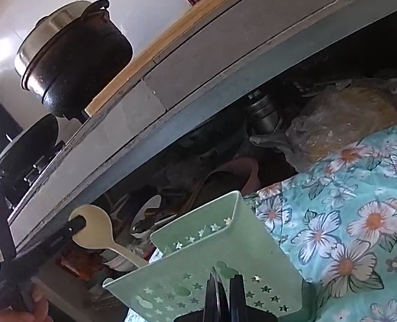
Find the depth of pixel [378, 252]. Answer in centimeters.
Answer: Around 26.3 cm.
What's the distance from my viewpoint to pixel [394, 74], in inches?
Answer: Roughly 21.7 in from the viewpoint.
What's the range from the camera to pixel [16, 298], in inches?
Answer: I'd say 10.2 in.
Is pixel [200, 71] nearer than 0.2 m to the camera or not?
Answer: no
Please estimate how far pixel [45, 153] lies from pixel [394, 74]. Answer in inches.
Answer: Roughly 40.2 in.
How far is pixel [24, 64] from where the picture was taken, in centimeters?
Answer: Estimated at 66.0 cm.
